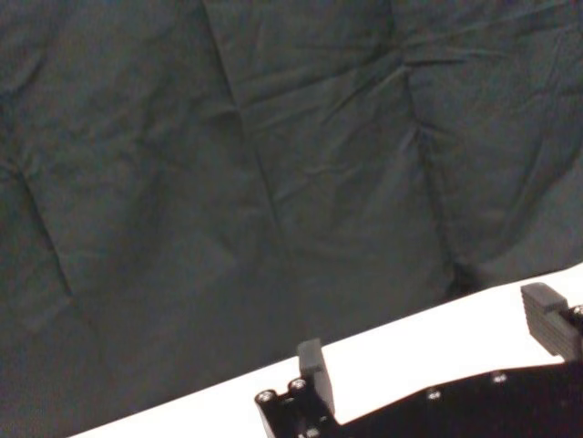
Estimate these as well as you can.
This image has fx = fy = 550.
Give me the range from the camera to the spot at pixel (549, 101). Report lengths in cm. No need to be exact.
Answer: ~55 cm
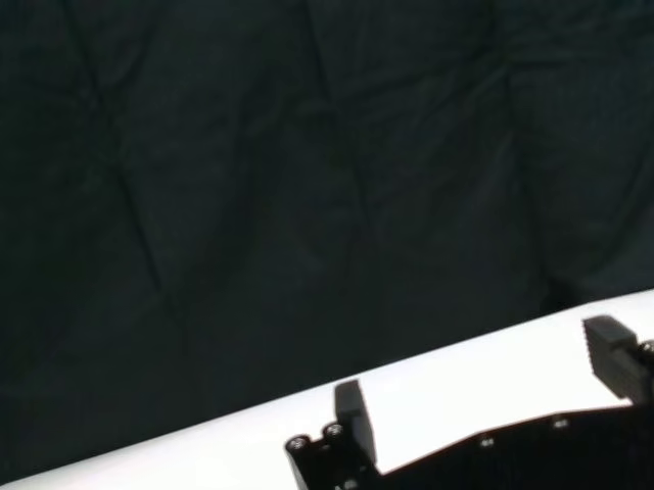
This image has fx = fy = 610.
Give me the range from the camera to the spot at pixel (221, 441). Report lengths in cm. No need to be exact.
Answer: ~58 cm
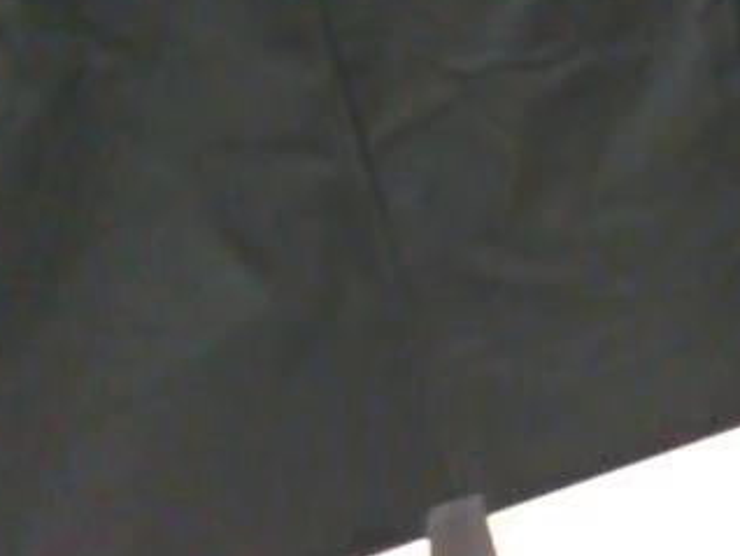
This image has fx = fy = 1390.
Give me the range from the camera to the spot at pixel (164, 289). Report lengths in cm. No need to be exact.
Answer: ~53 cm
